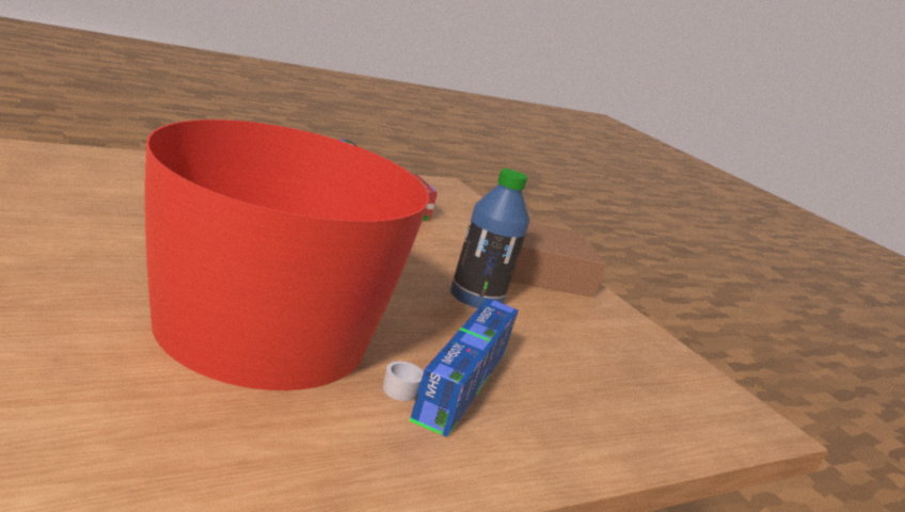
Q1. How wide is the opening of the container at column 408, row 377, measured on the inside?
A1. 26 mm

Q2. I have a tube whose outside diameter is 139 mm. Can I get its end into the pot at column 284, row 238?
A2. yep

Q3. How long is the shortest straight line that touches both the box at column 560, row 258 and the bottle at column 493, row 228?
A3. 40 mm

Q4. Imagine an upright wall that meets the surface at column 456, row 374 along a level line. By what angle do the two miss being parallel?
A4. 89°

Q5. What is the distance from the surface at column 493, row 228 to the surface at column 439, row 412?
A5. 268 mm

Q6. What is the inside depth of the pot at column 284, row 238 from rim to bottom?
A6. 154 mm

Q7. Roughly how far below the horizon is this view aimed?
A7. 21°

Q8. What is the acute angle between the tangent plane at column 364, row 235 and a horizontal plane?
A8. 86°

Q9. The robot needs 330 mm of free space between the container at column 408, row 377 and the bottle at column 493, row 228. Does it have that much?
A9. nope

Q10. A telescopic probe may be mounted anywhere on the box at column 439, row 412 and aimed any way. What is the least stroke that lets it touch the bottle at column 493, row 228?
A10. 81 mm

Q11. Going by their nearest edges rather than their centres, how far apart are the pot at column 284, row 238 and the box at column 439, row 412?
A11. 59 mm

